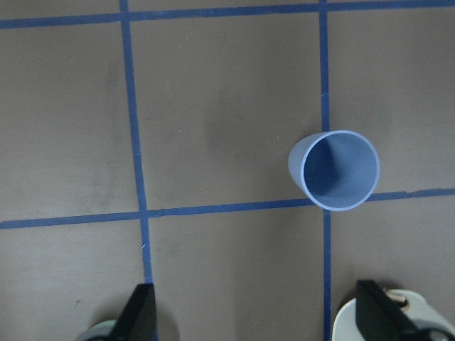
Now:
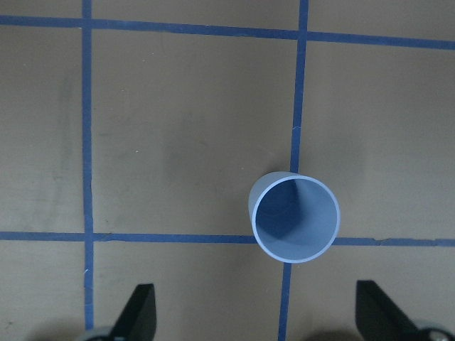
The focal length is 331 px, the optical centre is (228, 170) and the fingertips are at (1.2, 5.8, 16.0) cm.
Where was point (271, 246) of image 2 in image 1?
[319, 199]
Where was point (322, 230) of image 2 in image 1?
[362, 180]
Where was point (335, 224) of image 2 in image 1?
[376, 173]
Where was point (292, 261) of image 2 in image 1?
[340, 209]
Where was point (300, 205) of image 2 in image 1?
[335, 165]
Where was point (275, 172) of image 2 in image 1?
[310, 135]
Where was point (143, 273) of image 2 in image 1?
[196, 243]
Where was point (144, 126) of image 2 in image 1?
[185, 107]
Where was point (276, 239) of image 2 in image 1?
[320, 195]
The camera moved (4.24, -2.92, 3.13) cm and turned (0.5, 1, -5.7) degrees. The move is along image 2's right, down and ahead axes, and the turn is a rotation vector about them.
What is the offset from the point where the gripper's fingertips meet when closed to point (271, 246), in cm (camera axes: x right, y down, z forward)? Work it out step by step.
Match in image 1: (319, 199)
Lens distortion: small
Without the rotation = (319, 199) rotated by (-0.5, -1, 5.7) degrees = (309, 210)
Shift in x = 309 - 271 = 38 px
Pixels from centre = 309 - 228 = 81 px
Depth = (focal length * move right - pixels from centre * move ahead) / shift = (331 * 4.24 - 81 * 3.13) / 38 = (1403.44 - 253.53) / 38 = 1149.91 / 38 = 30.3 cm
Right of the camera = (x - centre x) * depth / focal length = (271 - 228) * 30.3 / 331 = 3.9 cm
Down from the camera = (y - centre y) * depth / focal length = (246 - 170) * 30.3 / 331 = 7.0 cm
Offset = (right, down, depth) - fingertips = (3.9, 7.0, 30.3) - (1.2, 5.8, 16.0) = (2.7, 1.2, 14.3) cm
Would closing now pinch that exact spot? no
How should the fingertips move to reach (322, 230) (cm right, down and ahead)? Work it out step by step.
Match in image 1: (362, 180)
Lens distortion: small
Without the rotation = (362, 180) rotated by (-0.5, -1, 5.7) degrees = (354, 196)
Shift in y = 196 - 230 = -34 px
Pixels from centre = 196 - 170 = 26 px
Depth = (focal length * move down - pixels from centre * move ahead) / shift = (331 * (-2.92) - 26 * 3.13) / (-34) = (-966.52 - 81.38) / (-34) = -1047.9 / (-34) = 30.8 cm
Right of the camera = (x - centre x) * depth / focal length = (322 - 228) * 30.8 / 331 = 8.7 cm
Down from the camera = (y - centre y) * depth / focal length = (230 - 170) * 30.8 / 331 = 5.6 cm
Offset = (right, down, depth) - fingertips = (8.7, 5.6, 30.8) - (1.2, 5.8, 16.0) = (7.5, -0.2, 14.8) cm
Would closing now pinch that exact spot? no
